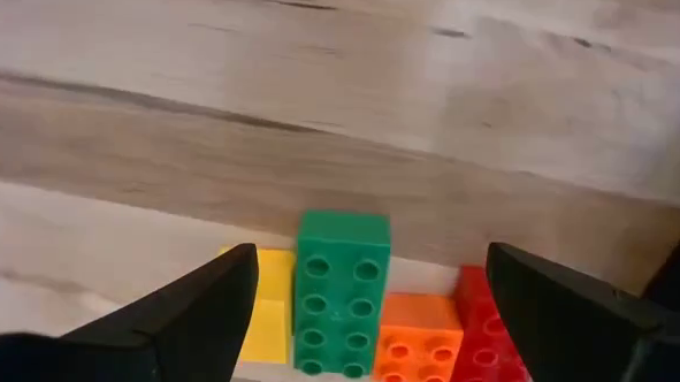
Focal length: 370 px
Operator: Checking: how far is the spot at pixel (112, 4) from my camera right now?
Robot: Its depth is about 11.4 cm.
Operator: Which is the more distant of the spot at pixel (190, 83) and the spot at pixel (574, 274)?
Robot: The spot at pixel (190, 83) is more distant.
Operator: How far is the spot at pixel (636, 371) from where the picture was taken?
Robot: I'd estimate 5.9 cm.
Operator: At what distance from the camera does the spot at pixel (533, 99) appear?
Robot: 12.2 cm, roughly.
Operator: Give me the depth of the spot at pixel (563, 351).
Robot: Around 7.5 cm.
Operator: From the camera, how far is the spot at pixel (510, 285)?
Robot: 9.3 cm from the camera.
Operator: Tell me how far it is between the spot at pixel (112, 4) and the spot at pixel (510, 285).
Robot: Roughly 14.0 cm.
